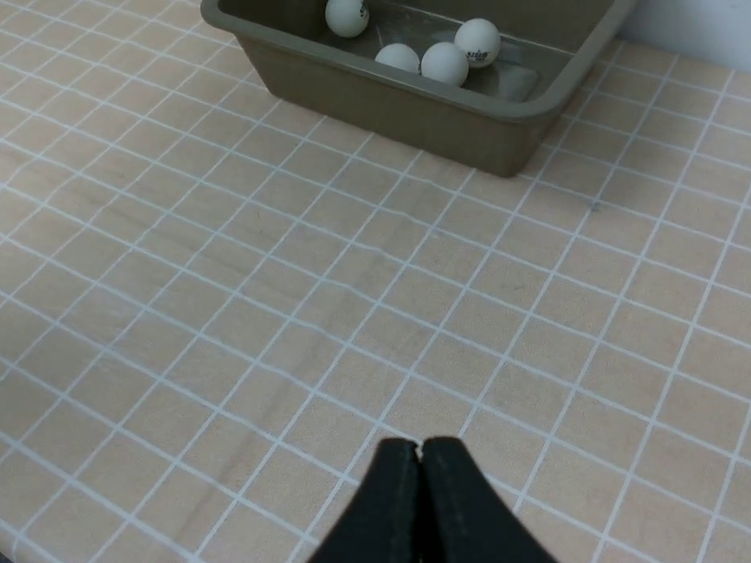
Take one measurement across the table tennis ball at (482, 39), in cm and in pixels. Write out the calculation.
True span: about 3.3 cm
Edges: (463, 52), (497, 30)
Span in the image = sqrt((497 - 463)^2 + (52 - 30)^2) = 40 px
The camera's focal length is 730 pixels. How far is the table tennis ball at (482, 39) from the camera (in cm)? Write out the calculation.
Depth = focal length * true span / span in the image = 730 * 3.3 / 40 = 60.2 cm
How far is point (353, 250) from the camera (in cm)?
53.3
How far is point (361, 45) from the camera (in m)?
0.68
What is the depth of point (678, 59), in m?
0.64
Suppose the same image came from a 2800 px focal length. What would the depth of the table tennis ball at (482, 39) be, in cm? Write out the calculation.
Depth = focal length * true span / span in the image = 2800 * 3.3 / 40 = 231.0 cm
